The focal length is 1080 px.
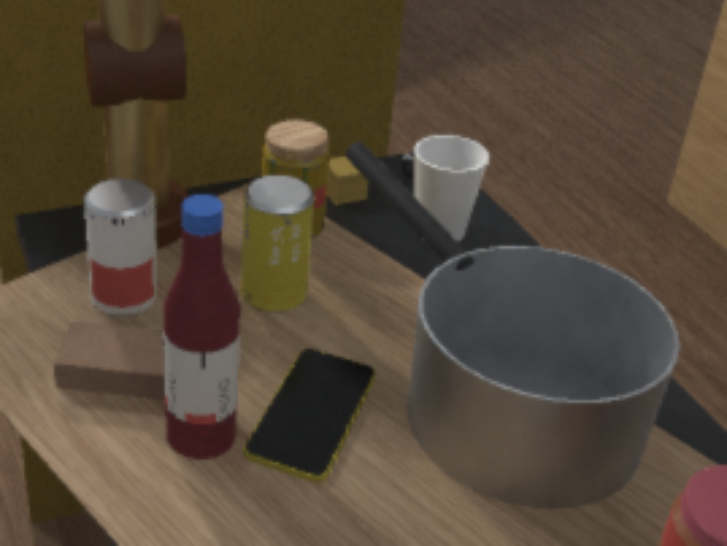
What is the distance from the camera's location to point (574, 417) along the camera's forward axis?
0.839 m

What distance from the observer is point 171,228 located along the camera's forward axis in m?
1.125

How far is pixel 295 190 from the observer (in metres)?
1.021

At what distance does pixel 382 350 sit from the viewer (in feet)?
3.399

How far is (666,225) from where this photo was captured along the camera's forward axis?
2.551 meters

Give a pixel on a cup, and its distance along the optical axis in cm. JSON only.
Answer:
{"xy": [449, 187], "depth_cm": 114.1}

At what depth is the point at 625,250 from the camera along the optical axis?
8.061 ft

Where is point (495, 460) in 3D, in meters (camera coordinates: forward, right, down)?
(0.878, 0.099, 0.144)

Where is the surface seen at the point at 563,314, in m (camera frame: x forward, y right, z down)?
(1.019, 0.174, 0.036)

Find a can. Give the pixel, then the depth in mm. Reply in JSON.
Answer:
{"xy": [277, 241], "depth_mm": 1011}

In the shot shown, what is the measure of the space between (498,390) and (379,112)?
0.726m

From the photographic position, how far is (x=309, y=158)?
43.50 inches

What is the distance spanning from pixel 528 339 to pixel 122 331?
373 millimetres

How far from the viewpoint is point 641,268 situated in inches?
94.63
